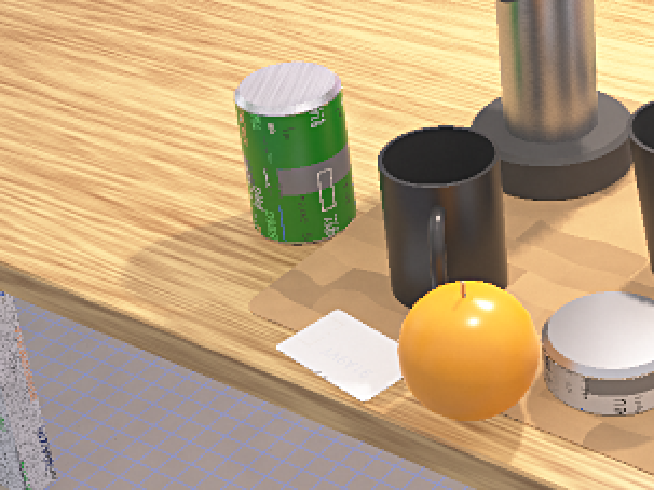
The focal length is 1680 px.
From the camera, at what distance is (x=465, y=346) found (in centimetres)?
94.7

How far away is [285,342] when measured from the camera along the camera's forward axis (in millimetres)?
1080

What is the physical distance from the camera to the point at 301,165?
1.14 meters

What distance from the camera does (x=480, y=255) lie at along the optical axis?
1067mm

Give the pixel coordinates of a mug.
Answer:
(445, 214)

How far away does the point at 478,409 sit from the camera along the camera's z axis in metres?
0.96

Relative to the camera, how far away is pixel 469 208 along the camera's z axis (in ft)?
3.43

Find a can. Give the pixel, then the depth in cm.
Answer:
[614, 355], 97.3 cm
